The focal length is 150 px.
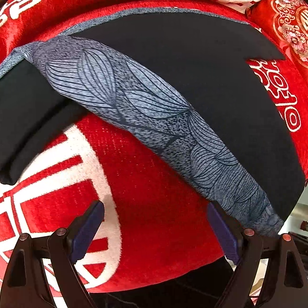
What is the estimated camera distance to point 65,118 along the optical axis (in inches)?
4.63

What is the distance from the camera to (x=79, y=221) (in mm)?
87

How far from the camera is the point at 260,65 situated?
0.168m

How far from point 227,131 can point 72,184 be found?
15.4 cm

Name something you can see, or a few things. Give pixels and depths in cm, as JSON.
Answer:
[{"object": "grey-blue leaf-patterned waistband", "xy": [144, 109], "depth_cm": 10.7}, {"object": "red blanket", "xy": [154, 189], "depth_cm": 12.9}, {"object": "round emblem", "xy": [54, 189], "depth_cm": 11.3}]

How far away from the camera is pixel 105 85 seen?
0.099 meters

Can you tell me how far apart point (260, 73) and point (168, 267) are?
310 mm

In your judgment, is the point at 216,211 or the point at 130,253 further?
the point at 130,253

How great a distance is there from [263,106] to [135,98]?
0.555 feet

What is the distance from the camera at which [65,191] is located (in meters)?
0.115

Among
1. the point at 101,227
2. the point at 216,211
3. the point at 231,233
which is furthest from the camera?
the point at 101,227

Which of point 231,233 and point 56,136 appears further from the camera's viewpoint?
point 56,136

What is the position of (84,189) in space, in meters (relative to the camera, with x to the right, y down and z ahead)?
(-0.063, 0.032, 0.118)

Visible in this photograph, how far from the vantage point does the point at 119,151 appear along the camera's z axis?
0.127 metres

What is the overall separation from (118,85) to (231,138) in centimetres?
11.2

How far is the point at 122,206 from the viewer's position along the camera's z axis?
0.123m

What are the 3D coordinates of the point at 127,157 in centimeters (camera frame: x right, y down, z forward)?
(-2.4, 0.3, 12.7)

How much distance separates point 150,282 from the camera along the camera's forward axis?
4.86 inches
